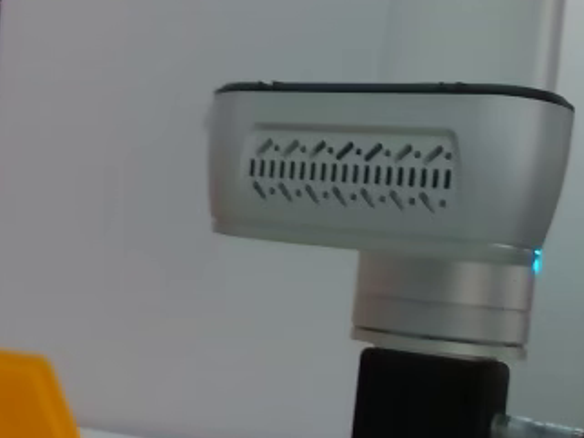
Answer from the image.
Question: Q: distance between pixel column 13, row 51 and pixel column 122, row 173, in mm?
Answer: A string stretched from pixel column 13, row 51 to pixel column 122, row 173 would measure 136 mm.

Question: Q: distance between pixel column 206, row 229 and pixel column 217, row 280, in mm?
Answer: A string stretched from pixel column 206, row 229 to pixel column 217, row 280 would measure 42 mm.

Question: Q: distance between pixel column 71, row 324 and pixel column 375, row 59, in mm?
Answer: A string stretched from pixel column 71, row 324 to pixel column 375, row 59 would measure 327 mm.

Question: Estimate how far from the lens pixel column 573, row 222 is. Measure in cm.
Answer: Pixel column 573, row 222 lies at roughly 252.2 cm from the camera.

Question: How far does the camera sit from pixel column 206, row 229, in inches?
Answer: From where the picture was taken, pixel column 206, row 229 is about 34.6 in away.

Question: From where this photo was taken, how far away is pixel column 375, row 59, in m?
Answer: Along the camera's viewing axis, pixel column 375, row 59 is 0.851 m out.

